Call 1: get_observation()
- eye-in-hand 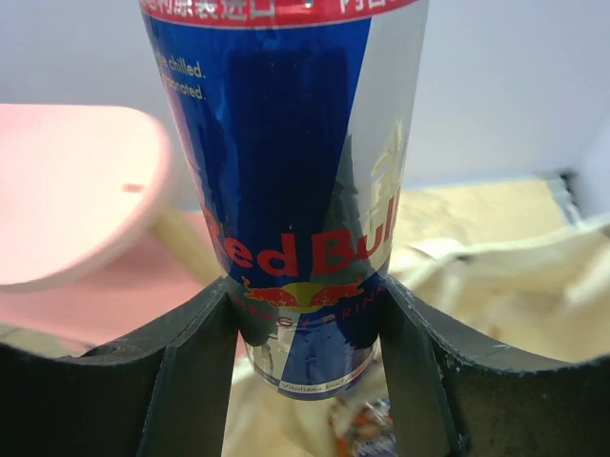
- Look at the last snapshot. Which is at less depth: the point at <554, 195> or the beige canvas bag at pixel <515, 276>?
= beige canvas bag at pixel <515, 276>
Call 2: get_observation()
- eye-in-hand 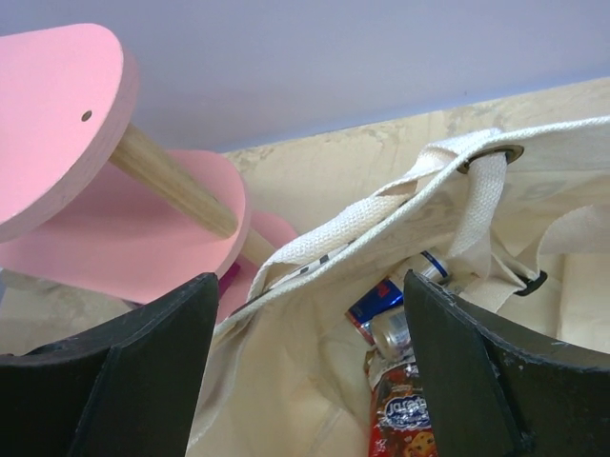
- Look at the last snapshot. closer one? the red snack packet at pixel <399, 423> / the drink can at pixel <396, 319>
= red snack packet
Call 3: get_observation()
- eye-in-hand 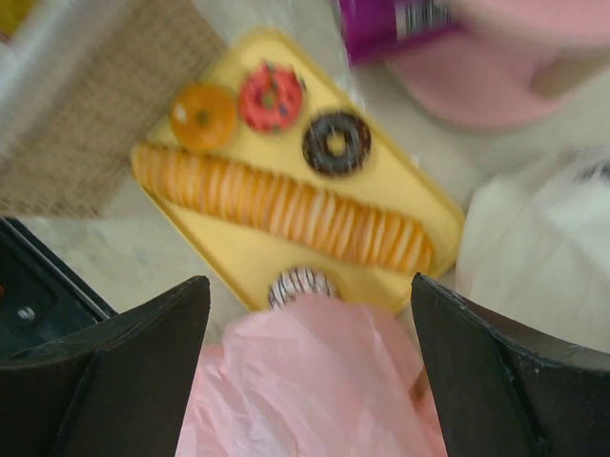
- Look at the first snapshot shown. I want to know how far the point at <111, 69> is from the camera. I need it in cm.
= 49.7
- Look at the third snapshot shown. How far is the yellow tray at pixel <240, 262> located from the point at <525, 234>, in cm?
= 26.9
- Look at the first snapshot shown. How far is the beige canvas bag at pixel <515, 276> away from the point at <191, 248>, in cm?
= 26.5
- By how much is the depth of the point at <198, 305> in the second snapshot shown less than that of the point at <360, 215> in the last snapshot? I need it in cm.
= 22.8
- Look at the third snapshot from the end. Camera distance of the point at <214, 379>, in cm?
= 10.2
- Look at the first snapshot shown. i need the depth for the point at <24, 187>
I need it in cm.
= 30.3
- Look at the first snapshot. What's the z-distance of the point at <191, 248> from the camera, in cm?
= 33.4
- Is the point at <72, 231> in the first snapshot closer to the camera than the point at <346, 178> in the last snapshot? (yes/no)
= yes
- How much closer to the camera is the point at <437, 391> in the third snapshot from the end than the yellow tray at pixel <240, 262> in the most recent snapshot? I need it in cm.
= 32.4
